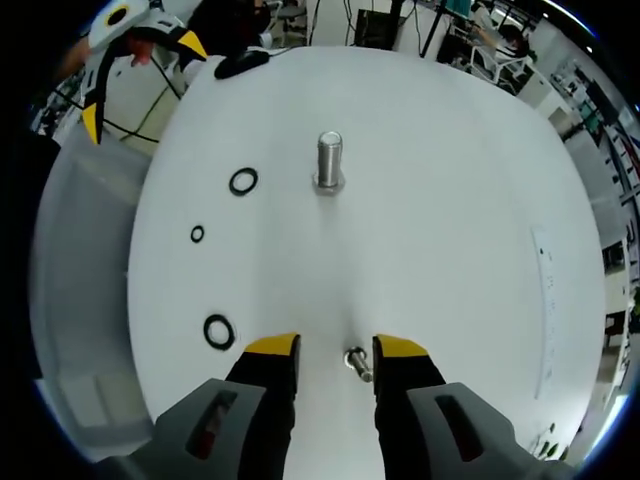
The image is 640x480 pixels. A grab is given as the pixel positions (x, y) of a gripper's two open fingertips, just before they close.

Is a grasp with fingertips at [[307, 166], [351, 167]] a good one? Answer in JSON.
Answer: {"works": true}

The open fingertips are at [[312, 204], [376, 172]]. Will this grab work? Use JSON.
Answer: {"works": false, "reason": "misses"}

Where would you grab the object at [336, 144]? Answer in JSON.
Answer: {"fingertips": [[296, 178], [360, 153]]}

